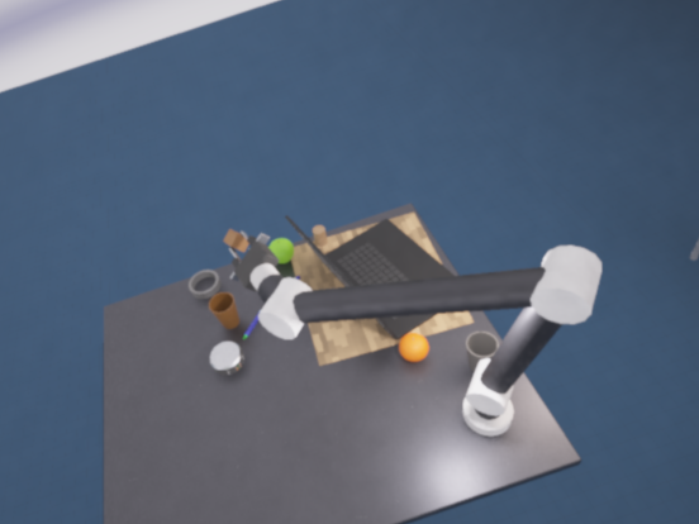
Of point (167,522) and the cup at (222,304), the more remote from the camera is the cup at (222,304).
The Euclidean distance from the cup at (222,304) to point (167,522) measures 0.5 m.
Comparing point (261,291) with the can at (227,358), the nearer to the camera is point (261,291).
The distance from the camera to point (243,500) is 1.1 m.
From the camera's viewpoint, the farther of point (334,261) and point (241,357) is point (334,261).
